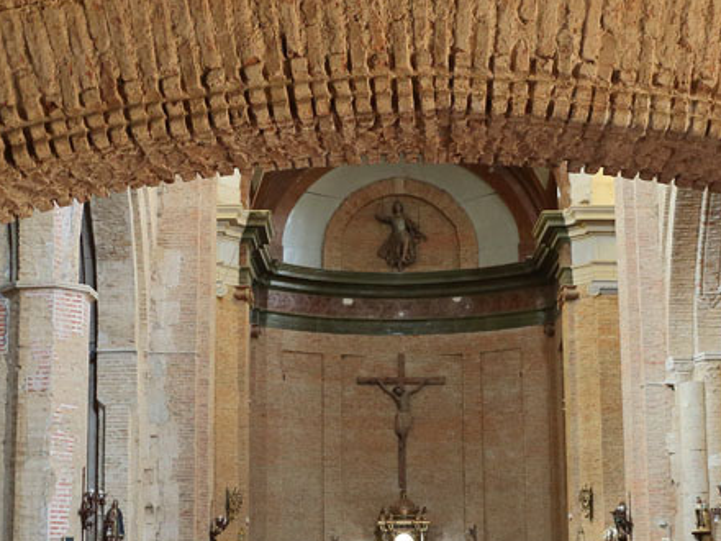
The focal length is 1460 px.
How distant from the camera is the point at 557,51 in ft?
19.1

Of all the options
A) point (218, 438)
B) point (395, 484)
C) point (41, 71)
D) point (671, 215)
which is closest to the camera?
point (41, 71)

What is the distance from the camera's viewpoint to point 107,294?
19059 millimetres

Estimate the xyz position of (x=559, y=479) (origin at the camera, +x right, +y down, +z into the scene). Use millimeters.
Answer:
(4199, 4404, 30503)

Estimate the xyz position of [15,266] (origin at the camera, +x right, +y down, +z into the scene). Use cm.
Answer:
(-358, -4, 1529)

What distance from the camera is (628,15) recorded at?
583cm

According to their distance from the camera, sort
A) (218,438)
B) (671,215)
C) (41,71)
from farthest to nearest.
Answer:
(218,438) → (671,215) → (41,71)

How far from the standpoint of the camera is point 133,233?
749 inches

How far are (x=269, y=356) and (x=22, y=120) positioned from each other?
84.1 feet

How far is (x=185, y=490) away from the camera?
827 inches

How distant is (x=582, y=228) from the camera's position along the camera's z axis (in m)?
27.8

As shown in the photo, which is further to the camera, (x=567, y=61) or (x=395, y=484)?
(x=395, y=484)

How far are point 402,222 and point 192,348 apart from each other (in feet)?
40.9

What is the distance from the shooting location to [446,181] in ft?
109

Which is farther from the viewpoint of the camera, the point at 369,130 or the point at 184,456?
the point at 184,456

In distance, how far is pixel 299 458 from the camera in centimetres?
3119

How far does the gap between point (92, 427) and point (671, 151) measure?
15074mm

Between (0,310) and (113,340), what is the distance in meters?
3.78

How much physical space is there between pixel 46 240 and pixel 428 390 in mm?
17551

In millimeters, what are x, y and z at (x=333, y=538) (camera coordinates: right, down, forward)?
(-575, 5696, 30813)

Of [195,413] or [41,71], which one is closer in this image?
[41,71]

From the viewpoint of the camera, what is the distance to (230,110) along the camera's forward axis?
578 centimetres

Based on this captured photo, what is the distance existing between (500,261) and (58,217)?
60.2ft
